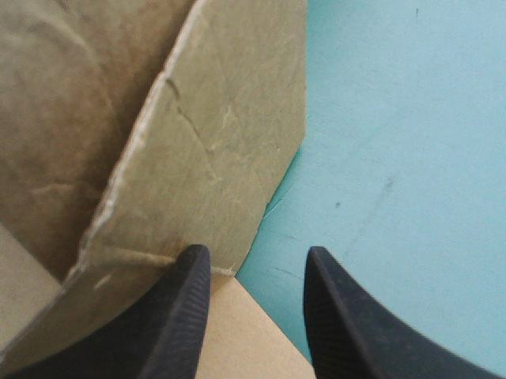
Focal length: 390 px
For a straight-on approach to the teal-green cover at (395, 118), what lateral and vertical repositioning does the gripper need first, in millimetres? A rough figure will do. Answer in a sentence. Aiming the tool tip at the teal-green cover at (395, 118) without moving forward requires 97 mm to the right and 11 mm up.
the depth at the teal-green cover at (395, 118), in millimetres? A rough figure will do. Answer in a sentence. The camera sees the teal-green cover at (395, 118) at a depth of 270 mm.
